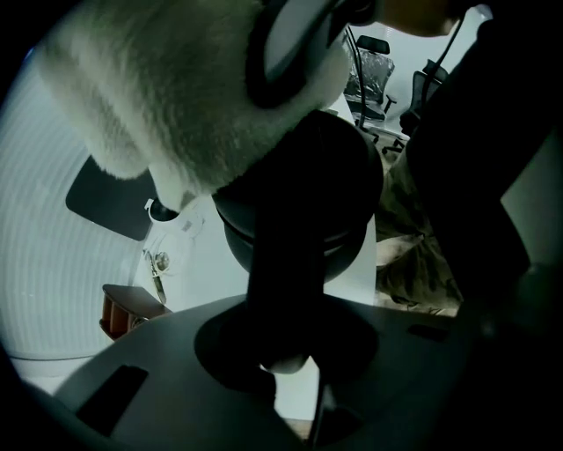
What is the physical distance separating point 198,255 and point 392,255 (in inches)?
49.64

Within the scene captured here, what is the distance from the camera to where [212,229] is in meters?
0.286

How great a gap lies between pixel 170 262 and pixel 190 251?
68 mm

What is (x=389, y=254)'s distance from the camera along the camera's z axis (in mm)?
878

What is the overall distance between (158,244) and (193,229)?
13.8 cm

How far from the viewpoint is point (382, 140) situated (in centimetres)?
133.7

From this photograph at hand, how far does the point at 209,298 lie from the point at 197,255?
98 mm

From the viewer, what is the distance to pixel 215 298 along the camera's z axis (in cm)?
23.1

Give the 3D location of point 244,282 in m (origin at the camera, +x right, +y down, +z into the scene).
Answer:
(-0.069, 0.108, 0.240)

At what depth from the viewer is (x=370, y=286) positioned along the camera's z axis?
0.699ft

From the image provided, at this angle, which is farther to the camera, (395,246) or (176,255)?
(395,246)

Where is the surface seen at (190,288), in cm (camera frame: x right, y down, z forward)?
(-19.4, 13.6, 24.1)

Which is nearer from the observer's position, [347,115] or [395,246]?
[347,115]

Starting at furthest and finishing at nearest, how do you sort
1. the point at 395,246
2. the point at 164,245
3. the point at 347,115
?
the point at 395,246 → the point at 347,115 → the point at 164,245

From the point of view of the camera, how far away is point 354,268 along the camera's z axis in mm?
229

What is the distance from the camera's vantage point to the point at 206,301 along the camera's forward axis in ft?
0.753

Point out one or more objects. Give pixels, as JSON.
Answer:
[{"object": "dark kettle", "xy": [303, 189]}]

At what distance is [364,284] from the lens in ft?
0.710
